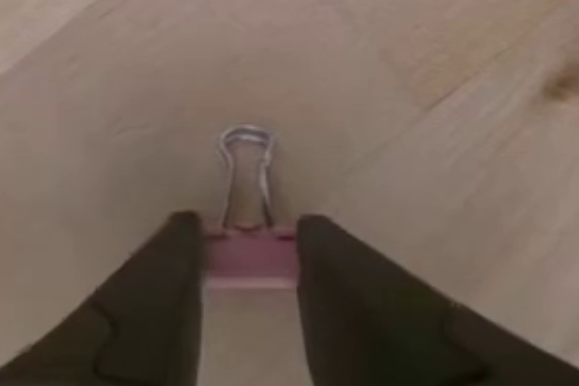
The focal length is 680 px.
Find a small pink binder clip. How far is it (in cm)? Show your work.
Location: (250, 252)
Edges: (252, 127), (252, 287)
Apparent span = 287 - 127 = 160 px
Actual span: about 2.2 cm
Distance = focal length * actual span / apparent span = 680 * 2.2 / 160 = 9.4 cm
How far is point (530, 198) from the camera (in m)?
0.090
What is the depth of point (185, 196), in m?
0.096
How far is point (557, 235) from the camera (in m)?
0.090
